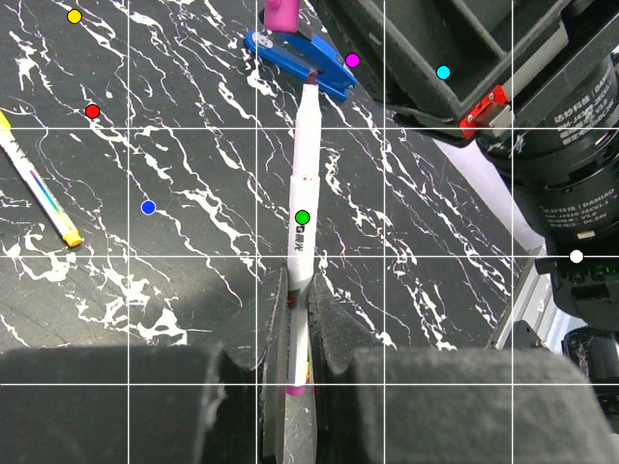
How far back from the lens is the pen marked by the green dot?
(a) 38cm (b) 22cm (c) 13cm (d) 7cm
c
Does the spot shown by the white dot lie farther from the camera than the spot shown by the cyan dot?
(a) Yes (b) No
a
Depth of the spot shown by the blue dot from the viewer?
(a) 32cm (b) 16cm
a
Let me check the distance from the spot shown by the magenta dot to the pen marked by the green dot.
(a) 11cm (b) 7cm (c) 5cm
b
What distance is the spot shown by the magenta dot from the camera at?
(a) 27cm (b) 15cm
b
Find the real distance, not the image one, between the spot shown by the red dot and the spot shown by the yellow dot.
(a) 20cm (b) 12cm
b
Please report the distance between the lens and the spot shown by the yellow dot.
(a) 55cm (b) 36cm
b
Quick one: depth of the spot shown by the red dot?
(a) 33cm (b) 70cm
a
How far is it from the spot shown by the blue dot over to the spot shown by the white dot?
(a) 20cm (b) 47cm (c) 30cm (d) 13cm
c
